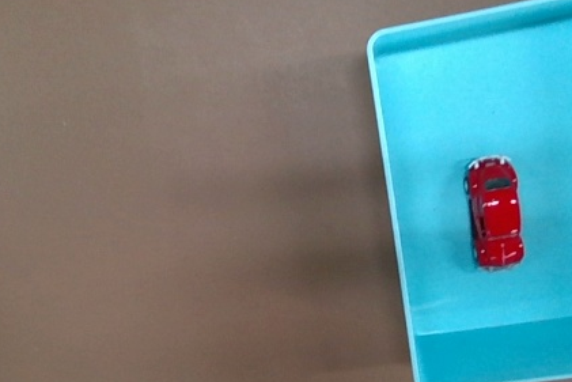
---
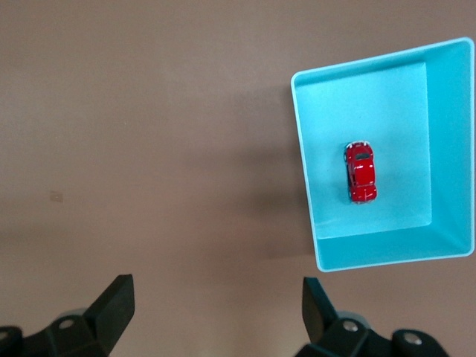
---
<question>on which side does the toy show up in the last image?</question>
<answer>Right.</answer>
